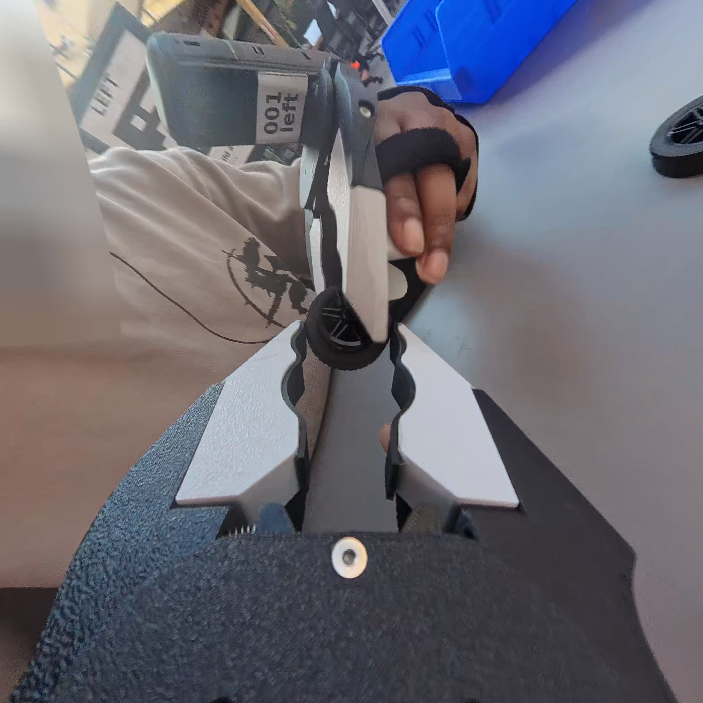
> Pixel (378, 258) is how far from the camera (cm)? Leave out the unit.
12.3
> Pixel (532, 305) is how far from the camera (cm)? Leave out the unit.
18.7
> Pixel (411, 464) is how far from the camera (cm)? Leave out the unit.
7.0
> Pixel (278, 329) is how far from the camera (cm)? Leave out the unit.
29.2
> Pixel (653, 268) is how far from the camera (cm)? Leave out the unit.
14.7
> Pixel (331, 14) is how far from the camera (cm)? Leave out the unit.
338.1
